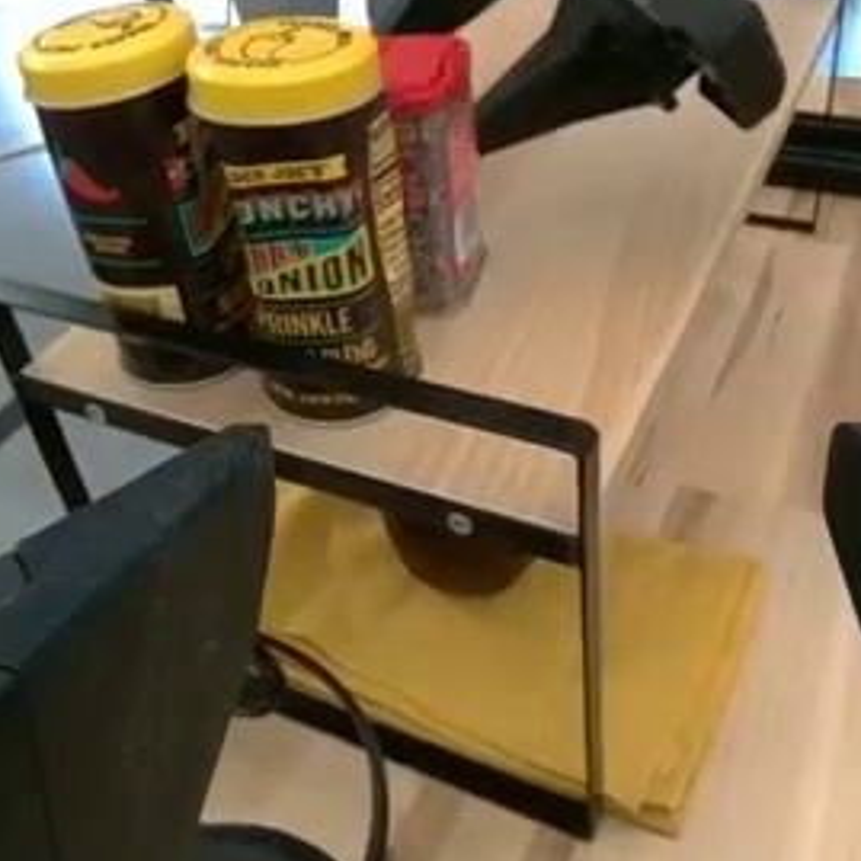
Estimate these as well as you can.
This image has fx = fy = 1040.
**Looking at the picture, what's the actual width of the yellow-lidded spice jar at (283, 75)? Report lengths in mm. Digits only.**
44

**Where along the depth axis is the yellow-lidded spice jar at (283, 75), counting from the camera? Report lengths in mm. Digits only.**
248

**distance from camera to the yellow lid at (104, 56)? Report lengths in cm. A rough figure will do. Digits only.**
27

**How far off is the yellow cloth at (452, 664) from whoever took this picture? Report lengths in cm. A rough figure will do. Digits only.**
40

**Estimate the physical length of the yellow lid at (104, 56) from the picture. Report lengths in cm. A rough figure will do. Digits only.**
5

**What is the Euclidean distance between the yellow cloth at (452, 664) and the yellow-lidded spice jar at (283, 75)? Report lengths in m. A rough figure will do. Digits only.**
0.25

